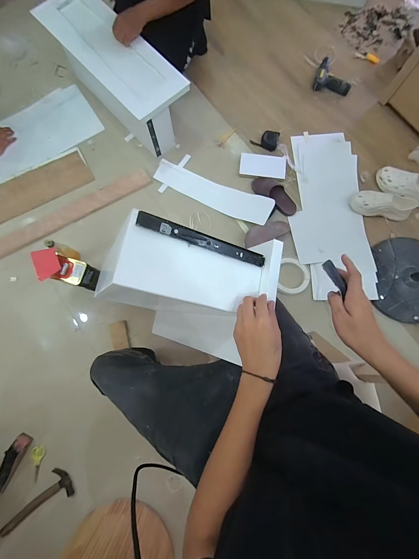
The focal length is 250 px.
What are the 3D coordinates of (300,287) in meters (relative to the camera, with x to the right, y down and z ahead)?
(0.408, 0.035, 1.112)

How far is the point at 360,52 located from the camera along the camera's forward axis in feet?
4.513

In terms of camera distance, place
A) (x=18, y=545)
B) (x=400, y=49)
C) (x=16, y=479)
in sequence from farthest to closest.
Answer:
(x=400, y=49), (x=18, y=545), (x=16, y=479)

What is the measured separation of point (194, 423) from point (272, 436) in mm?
175

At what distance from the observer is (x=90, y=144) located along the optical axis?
4.081 ft

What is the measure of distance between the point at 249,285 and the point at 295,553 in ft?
1.099

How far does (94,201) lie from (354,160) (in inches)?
51.04

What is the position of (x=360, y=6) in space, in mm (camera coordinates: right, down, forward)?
(852, -1538, 1395)

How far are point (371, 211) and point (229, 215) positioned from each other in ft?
2.172

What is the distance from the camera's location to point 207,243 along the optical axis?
0.434m

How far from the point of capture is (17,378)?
1.341 metres

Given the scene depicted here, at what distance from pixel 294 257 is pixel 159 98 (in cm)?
87.4

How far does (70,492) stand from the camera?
95.8 centimetres

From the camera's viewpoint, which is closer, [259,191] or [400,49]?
[259,191]

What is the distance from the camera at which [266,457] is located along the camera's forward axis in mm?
339

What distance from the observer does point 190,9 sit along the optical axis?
3.401 ft

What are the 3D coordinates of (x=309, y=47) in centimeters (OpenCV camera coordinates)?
(55.4, -129.0, 137.6)

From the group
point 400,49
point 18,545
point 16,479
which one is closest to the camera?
point 16,479

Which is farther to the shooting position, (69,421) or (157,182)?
(69,421)

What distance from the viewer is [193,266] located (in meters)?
0.424

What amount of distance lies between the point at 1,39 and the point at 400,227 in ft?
7.365

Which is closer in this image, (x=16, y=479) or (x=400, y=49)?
(x=16, y=479)

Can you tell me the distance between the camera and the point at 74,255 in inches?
42.03
